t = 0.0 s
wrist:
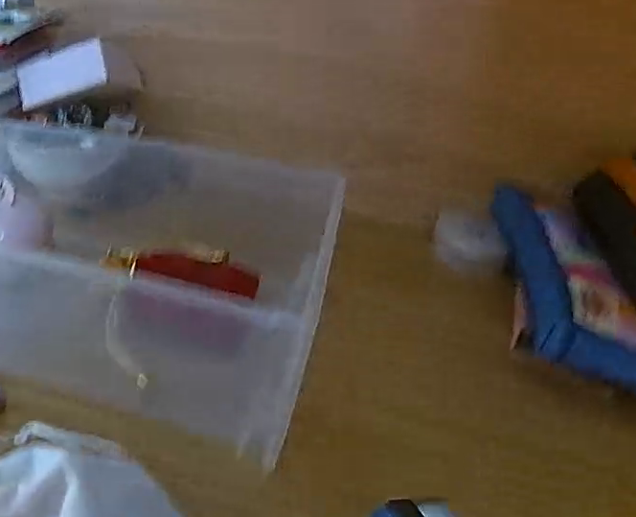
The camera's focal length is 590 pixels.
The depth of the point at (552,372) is 36.3 cm.
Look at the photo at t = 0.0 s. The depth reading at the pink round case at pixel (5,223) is 30.1 cm.
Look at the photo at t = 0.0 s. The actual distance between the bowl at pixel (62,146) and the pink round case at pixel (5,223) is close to 7.5 cm.
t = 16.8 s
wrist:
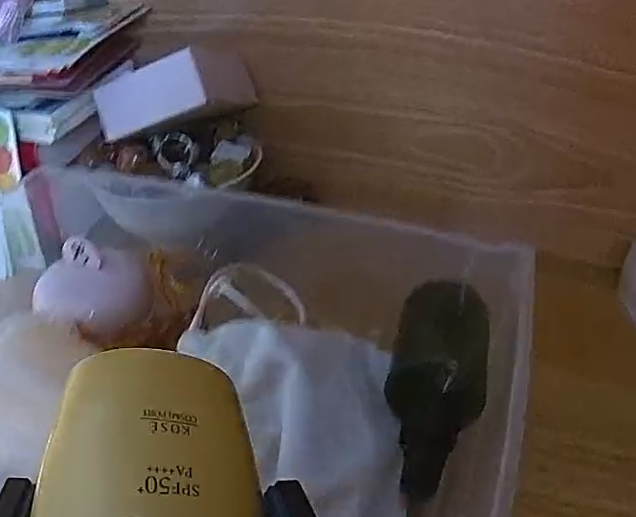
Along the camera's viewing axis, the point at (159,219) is 29.7 cm out.
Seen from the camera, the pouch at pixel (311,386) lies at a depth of 18.8 cm.
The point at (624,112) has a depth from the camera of 31.9 cm.
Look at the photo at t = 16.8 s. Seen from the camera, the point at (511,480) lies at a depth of 14.8 cm.
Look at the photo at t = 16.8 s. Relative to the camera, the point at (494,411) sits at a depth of 21.4 cm.
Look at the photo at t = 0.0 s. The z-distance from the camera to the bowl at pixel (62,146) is 35.3 cm.
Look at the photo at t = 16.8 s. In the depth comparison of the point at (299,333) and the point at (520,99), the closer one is the point at (299,333).
